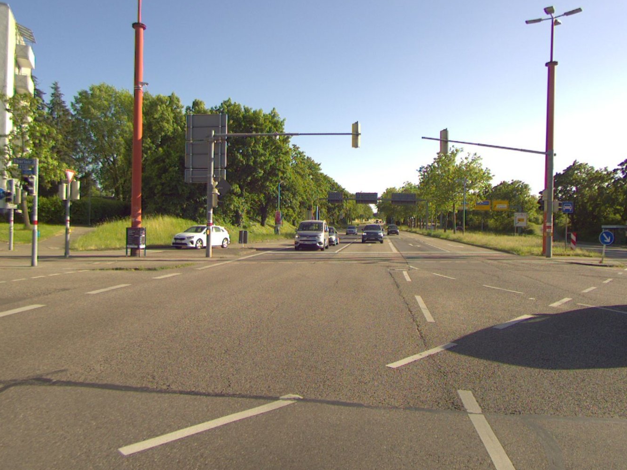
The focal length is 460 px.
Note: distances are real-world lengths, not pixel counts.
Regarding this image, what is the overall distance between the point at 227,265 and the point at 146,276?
365 cm

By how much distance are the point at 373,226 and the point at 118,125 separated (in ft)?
145

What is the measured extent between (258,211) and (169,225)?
24.9 metres

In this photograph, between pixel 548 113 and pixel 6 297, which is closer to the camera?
pixel 6 297

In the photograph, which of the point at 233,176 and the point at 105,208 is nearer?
the point at 233,176

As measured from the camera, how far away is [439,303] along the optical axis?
28.3 feet

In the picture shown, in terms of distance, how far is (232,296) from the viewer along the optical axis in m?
8.91

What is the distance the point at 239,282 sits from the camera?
429 inches

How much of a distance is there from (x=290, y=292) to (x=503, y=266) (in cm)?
975

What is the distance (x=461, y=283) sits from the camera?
11771 mm

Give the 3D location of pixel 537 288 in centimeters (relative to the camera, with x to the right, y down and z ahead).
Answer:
(499, 116, 1085)

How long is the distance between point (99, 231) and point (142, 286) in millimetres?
22526

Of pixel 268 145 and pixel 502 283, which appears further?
pixel 268 145

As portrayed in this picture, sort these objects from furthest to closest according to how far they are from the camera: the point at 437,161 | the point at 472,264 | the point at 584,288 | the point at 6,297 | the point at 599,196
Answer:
the point at 599,196 → the point at 437,161 → the point at 472,264 → the point at 584,288 → the point at 6,297

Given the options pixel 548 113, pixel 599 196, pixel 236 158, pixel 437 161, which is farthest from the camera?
pixel 599 196

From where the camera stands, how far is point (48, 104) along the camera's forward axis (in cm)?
6166

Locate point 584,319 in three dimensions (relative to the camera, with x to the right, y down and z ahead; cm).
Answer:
(414, 124, 749)

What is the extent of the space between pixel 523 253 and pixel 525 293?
14137 millimetres

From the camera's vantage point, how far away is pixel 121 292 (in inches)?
350

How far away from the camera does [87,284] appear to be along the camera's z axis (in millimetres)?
9775

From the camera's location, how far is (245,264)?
50.2 ft

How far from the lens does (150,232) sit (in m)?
31.4

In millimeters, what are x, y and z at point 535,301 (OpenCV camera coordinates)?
(4121, 1196, 9013)
